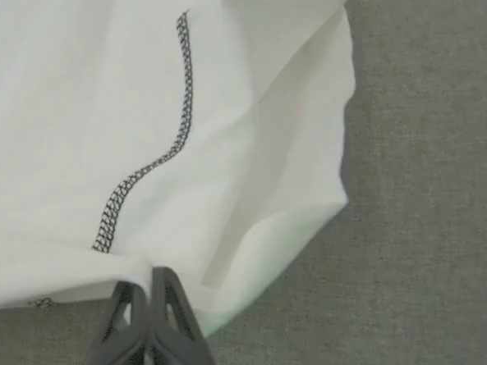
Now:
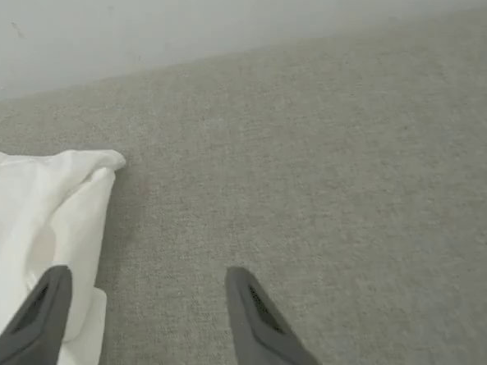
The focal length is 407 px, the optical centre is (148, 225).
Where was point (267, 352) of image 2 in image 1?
on the gripper
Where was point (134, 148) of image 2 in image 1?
out of view
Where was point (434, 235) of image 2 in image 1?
out of view
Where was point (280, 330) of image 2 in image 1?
on the gripper
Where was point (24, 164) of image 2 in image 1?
out of view
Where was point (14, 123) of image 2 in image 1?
out of view
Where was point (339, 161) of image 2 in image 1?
out of view
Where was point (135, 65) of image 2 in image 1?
out of view
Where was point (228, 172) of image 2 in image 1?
out of view
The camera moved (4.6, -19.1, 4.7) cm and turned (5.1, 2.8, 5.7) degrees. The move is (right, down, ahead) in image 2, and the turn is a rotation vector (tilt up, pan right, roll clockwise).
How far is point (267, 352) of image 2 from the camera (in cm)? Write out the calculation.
Match in image 1: it moves with the camera, so can't triangulate
Estimated depth ≈ 8.2 cm
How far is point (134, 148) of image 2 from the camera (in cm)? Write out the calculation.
Match in image 1: out of view, so can't triangulate
Estimated depth ≈ 27.9 cm
